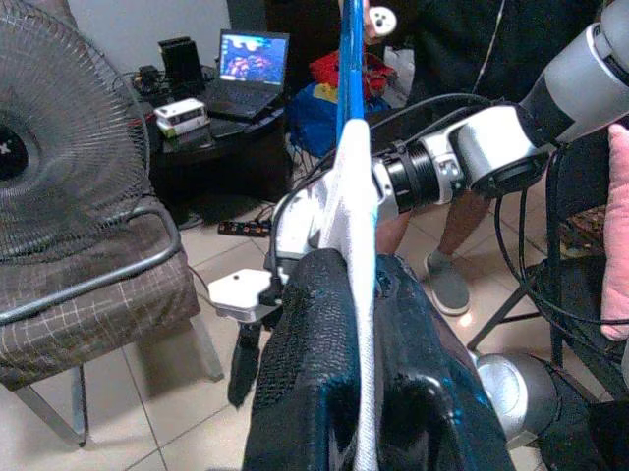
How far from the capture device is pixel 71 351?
2.645 ft

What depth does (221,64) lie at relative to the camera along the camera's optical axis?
5.016 feet

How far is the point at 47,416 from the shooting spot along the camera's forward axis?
2.864 ft

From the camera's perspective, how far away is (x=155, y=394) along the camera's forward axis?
108.1 centimetres

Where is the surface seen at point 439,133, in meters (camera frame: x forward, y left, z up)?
(0.347, -0.107, 0.092)

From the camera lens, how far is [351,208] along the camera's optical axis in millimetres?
79

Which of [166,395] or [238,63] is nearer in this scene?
[166,395]

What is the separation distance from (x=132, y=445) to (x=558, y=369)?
0.99 meters

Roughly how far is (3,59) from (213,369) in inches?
32.48

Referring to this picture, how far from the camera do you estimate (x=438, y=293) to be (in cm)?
125.2

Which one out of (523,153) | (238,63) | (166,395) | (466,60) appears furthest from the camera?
(238,63)

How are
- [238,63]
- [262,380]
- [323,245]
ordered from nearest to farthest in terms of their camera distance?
[262,380], [323,245], [238,63]

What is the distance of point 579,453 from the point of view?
0.33 metres

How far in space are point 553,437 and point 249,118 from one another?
3.947 feet

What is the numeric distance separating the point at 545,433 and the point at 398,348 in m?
0.39

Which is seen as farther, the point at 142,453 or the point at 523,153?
the point at 142,453

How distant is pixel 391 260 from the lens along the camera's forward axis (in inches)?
3.11

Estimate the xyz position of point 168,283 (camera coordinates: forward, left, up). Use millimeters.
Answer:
(867, 324, -97)

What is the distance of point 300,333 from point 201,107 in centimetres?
138.3

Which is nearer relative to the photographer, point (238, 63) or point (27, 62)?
point (27, 62)

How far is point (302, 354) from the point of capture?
0.203 feet

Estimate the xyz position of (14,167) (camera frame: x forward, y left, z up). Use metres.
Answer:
(0.681, 0.522, 0.124)
